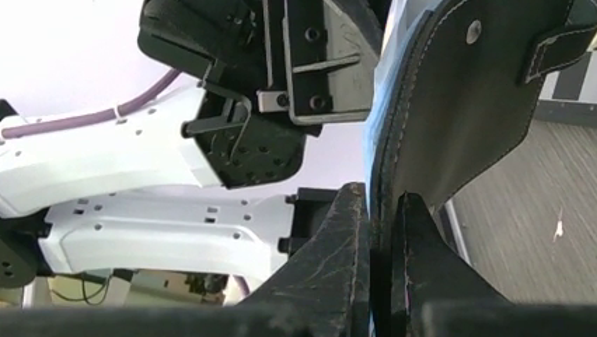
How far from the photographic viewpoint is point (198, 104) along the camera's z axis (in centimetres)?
41.3

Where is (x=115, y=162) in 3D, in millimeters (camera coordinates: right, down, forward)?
(-121, -5, 437)

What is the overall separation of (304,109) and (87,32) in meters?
0.566

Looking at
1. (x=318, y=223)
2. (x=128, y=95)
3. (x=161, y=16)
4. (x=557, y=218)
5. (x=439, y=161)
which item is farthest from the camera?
(x=128, y=95)

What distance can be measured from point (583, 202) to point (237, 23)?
244mm

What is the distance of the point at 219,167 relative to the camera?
411 mm

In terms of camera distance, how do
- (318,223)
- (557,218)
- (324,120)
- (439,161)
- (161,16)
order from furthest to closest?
(318,223), (557,218), (161,16), (324,120), (439,161)

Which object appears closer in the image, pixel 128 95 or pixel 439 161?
pixel 439 161

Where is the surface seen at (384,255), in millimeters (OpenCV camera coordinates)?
(15, 14, 101)

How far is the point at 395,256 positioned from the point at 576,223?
326 millimetres

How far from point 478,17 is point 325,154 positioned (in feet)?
2.348

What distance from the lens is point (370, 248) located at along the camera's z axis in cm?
10.3

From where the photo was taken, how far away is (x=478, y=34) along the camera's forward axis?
12.9 cm

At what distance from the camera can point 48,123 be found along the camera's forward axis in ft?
1.512

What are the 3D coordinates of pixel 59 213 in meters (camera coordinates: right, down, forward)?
(-0.182, 0.034, 0.509)

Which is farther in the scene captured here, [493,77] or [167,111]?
[167,111]

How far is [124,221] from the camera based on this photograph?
50.3cm

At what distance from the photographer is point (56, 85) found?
2.604ft

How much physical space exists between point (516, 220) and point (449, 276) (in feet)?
1.298

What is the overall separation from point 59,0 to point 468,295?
0.741 m

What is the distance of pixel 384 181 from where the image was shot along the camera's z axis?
11.9 cm

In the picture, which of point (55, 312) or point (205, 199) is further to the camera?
point (205, 199)

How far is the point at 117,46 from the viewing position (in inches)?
29.82
